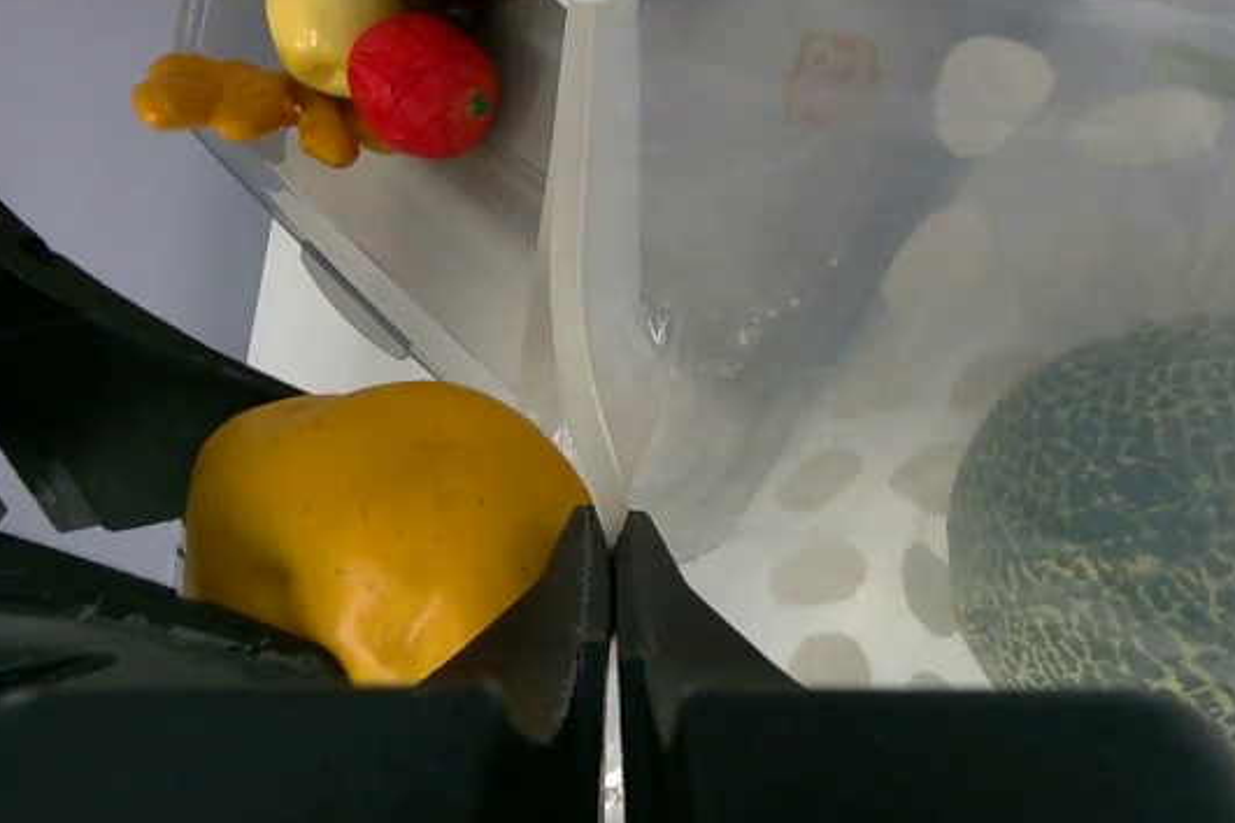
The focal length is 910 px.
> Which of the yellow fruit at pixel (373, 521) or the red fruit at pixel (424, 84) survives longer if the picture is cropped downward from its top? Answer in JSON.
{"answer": "the yellow fruit"}
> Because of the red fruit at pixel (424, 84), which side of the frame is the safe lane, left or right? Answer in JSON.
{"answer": "right"}
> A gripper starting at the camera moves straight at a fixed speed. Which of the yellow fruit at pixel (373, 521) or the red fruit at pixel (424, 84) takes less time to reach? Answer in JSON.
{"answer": "the yellow fruit"}
